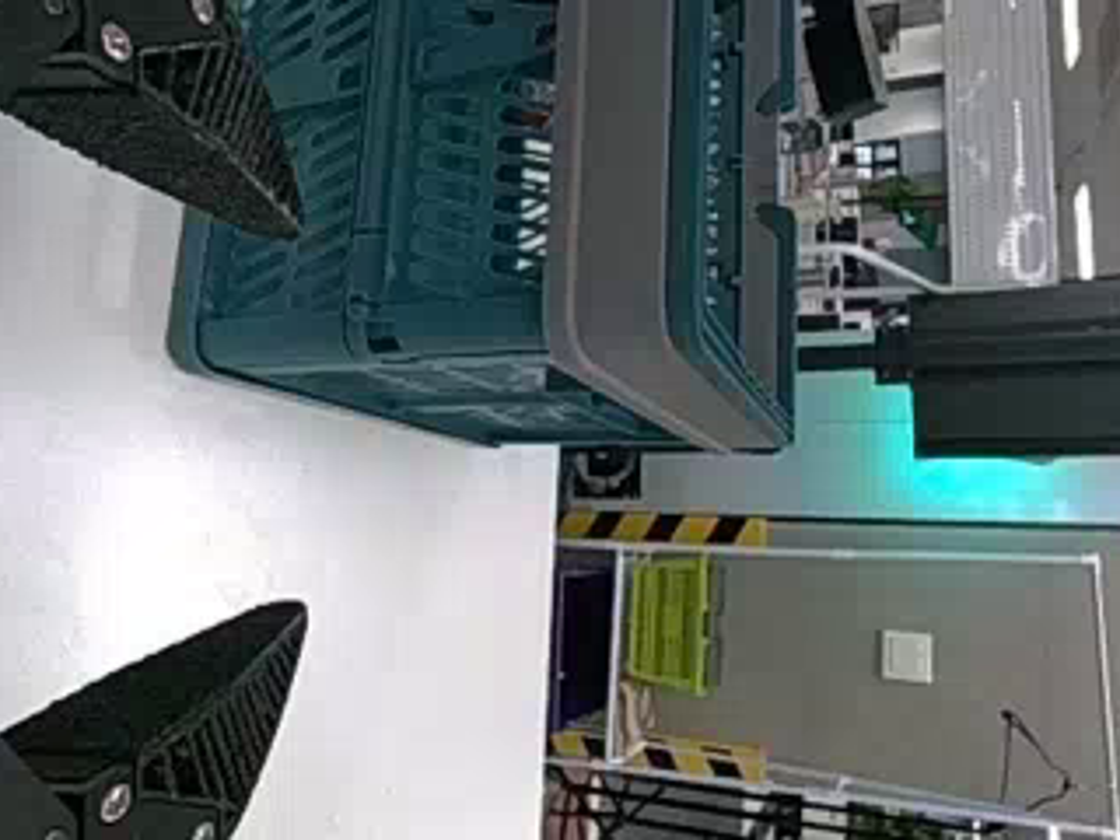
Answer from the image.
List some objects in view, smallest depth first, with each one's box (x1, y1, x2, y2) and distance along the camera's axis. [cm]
teal plastic basket: [172, 0, 791, 448]; 32.9 cm
yellow-green plastic crate: [626, 556, 721, 696]; 191.4 cm

